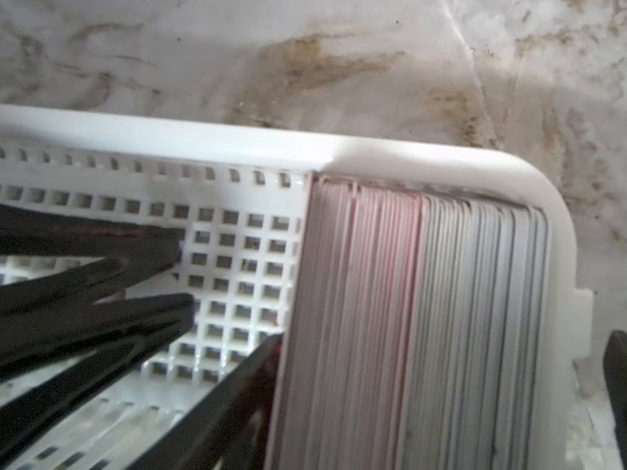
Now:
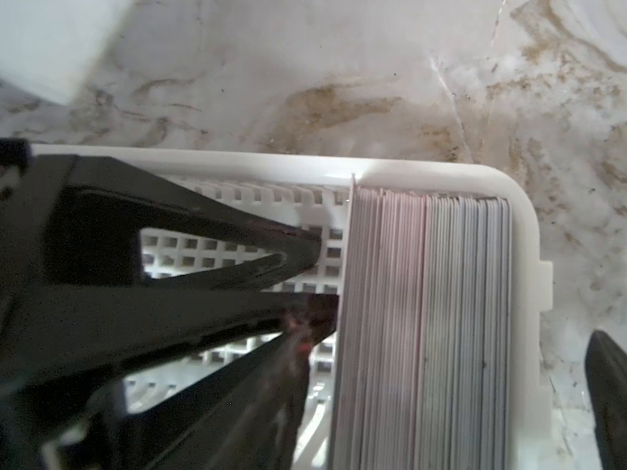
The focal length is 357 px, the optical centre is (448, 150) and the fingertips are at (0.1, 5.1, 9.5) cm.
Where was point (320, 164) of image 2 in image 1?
[286, 136]
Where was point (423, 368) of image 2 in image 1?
[404, 445]
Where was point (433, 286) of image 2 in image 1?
[425, 331]
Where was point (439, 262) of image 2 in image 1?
[436, 297]
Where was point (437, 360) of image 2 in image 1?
[426, 437]
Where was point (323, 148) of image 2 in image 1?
[305, 115]
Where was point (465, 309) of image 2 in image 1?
[470, 369]
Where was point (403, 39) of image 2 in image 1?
out of view
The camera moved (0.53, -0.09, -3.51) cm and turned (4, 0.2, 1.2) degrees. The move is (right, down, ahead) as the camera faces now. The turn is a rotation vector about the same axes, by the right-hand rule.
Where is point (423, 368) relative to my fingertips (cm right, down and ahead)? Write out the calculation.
In image 1: (404, 445)
Lens distortion: small
Without the rotation = (404, 445) rotated by (-4, -0.2, -1.2) degrees = (407, 491)
Disparity in y = 491 - 368 = 123 px
Pixels from centre = 491 - 150 = 341 px
Depth = (focal length * move down - pixels from centre * move ahead) / disparity = (357 * (-0.09) - 341 * (-3.51)) / 123 = (-32.13 - (-1196.91)) / 123 = 1164.78 / 123 = 9.5 cm
Right of the camera ~ -0.7 cm
Down from the camera ~ 5.4 cm
Offset = (right, down, depth) - fingertips = (-0.7, 5.4, 9.5) - (0.1, 5.1, 9.5) = (-0.8, 0.3, 0.0) cm
Between the fingers? yes
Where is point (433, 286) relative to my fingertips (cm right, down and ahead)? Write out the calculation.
In image 1: (425, 331)
Lens distortion: small
Without the rotation = (425, 331) rotated by (-4, -0.2, -1.2) degrees = (427, 364)
Disparity in y = 364 - 286 = 78 px
Pixels from centre = 364 - 150 = 214 px
Depth = (focal length * move down - pixels from centre * move ahead) / disparity = (357 * (-0.09) - 214 * (-3.51)) / 78 = (-32.13 - (-751.14)) / 78 = 719.01 / 78 = 9.2 cm
Right of the camera ~ -0.4 cm
Down from the camera ~ 3.3 cm
Offset = (right, down, depth) - fingertips = (-0.4, 3.3, 9.2) - (0.1, 5.1, 9.5) = (-0.5, -1.8, -0.3) cm
Between the fingers? maybe
